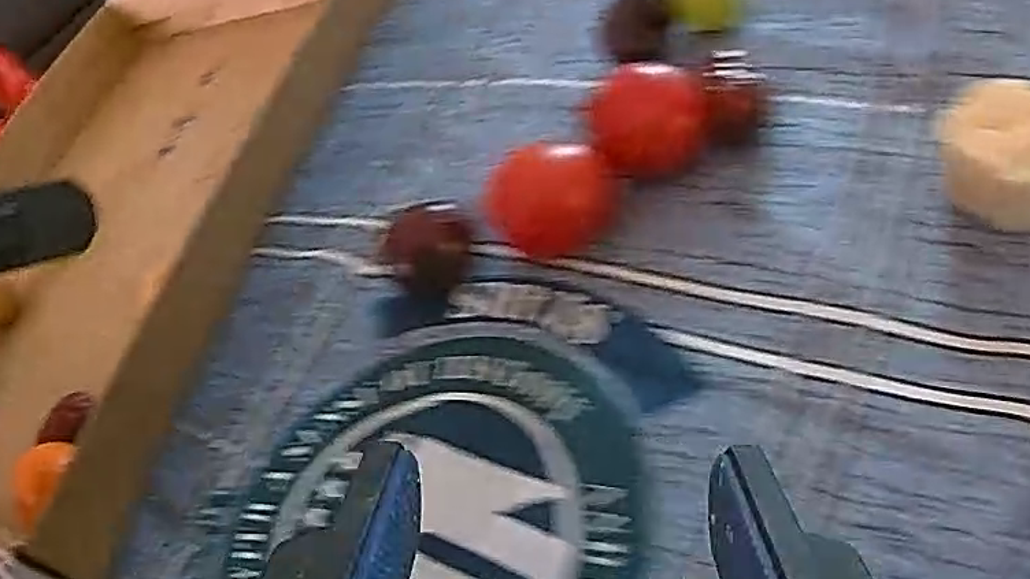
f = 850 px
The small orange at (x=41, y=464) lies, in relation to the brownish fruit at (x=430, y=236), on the left side of it in the image.
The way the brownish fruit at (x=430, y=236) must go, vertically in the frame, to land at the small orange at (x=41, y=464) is down.
